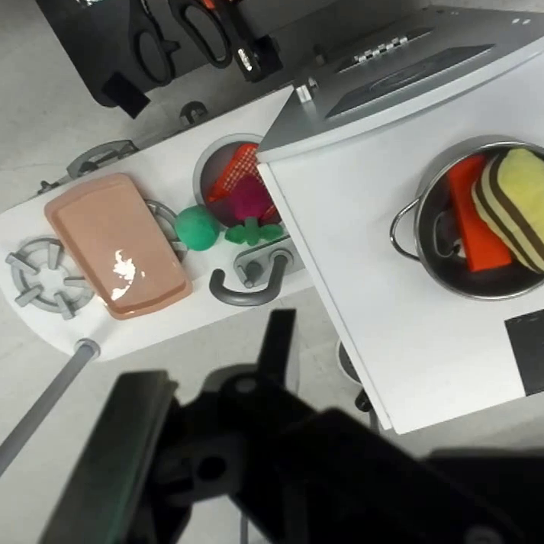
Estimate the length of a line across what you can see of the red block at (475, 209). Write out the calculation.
Actual size: about 8.5 cm
Edges: (462, 160), (492, 268)
Apparent size = sqrt((492 - 462)^2 + (268 - 160)^2) = 112 px
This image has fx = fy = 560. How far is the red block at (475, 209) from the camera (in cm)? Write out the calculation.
Depth = focal length * actual size / apparent size = 560 * 8.5 / 112 = 42.5 cm
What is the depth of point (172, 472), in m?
0.11
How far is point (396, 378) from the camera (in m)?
0.54
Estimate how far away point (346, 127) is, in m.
0.39
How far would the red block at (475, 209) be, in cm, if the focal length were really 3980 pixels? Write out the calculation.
Depth = focal length * actual size / apparent size = 3980 * 8.5 / 112 = 302.1 cm
